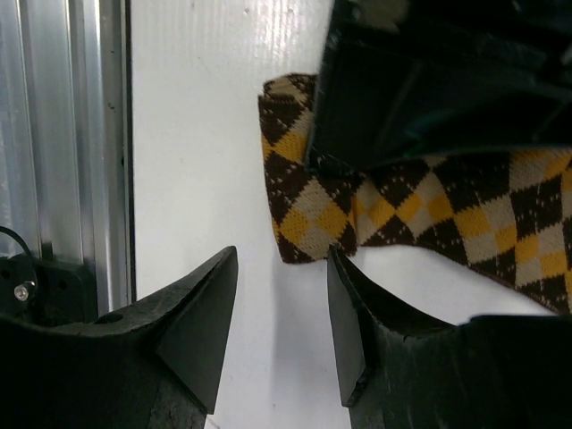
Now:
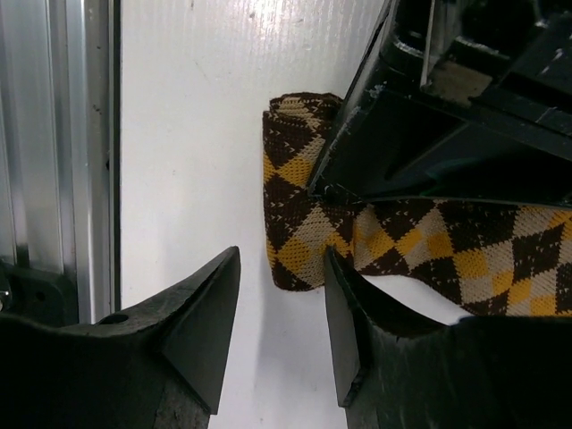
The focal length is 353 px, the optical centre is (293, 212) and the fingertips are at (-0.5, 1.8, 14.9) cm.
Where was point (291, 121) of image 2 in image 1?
[281, 99]
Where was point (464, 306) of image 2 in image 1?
[471, 266]
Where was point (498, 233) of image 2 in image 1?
[494, 189]
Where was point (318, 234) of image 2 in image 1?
[316, 204]
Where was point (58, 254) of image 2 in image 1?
[78, 247]
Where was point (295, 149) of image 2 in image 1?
[287, 125]
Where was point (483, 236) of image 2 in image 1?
[480, 193]
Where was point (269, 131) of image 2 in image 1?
[263, 112]
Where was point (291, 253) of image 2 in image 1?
[291, 224]
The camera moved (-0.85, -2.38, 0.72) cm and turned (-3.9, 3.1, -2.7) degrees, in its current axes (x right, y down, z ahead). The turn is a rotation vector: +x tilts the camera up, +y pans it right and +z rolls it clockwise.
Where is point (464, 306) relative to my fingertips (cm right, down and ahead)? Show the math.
Match in image 1: (471, 266)
Lens distortion: small
Corrected for the turn = (471, 266) rotated by (3.9, -3.1, 2.7) degrees = (444, 248)
Shift in y = 248 − 306 = -58 px
Pixels from centre = 248 − 212 = 36 px
Depth = (focal length × move down − pixels from centre × move ahead) / shift = (353 × (-2.38) − 36 × 0.72) / (-58) = (-840.14 − 25.92) / (-58) = -866.06 / (-58) = 14.9 cm
Right of the camera = (x − centre x) × depth / focal length = (464 − 293) × 14.9 / 353 = 7.2 cm
Down from the camera = (y − centre y) × depth / focal length = (306 − 212) × 14.9 / 353 = 4.0 cm
Offset = (right, down, depth) − fingertips = (7.2, 4.0, 14.9) − (-0.5, 1.8, 14.9) = (7.7, 2.2, 0.0) cm
Would the fingertips close on that exact spot? no
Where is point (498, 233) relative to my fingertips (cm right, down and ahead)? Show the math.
Match in image 1: (494, 189)
Lens distortion: small
Corrected for the turn = (494, 189) rotated by (3.9, -3.1, 2.7) degrees = (472, 175)
Shift in y = 175 − 233 = -58 px
Pixels from centre = 175 − 212 = -37 px
Depth = (focal length × move down − pixels from centre × move ahead) / shift = (353 × (-2.38) − (-37) × 0.72) / (-58) = (-840.14 − (-26.64)) / (-58) = -813.5 / (-58) = 14.0 cm
Right of the camera = (x − centre x) × depth / focal length = (498 − 293) × 14.0 / 353 = 8.1 cm
Down from the camera = (y − centre y) × depth / focal length = (233 − 212) × 14.0 / 353 = 0.8 cm
Offset = (right, down, depth) − fingertips = (8.1, 0.8, 14.0) − (-0.5, 1.8, 14.9) = (8.6, -1.0, -0.9) cm
Would the fingertips close on that exact spot? no
